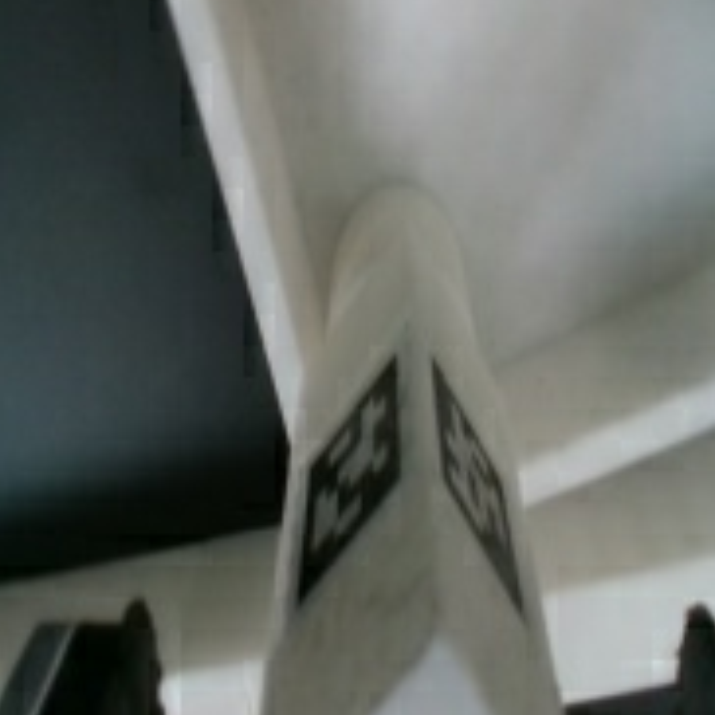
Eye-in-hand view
between the point at (108, 269) and the point at (477, 25) which is further from camera -> point at (108, 269)
Guess how far the point at (540, 45) is from the lens. Give it in metres. Just the number. -> 0.14
Please report the distance between the lens and the point at (159, 383). Give it in metres. Just the number. -> 0.17
Determine whether the point at (449, 13) is positioned at a distance of less than 0.09 metres from the camera. Write 1 for yes and 0 for no. -> 0
How far apart are the point at (469, 548) and the point at (449, 13) in real space, point to point (metres)? Just the number. -> 0.08
I need to know: is the point at (689, 669) over 0.037 metres from the camera? Write 1 for yes and 0 for no. -> 1
Report the depth value at the point at (469, 548). Give it in metres. Just the number. -> 0.08
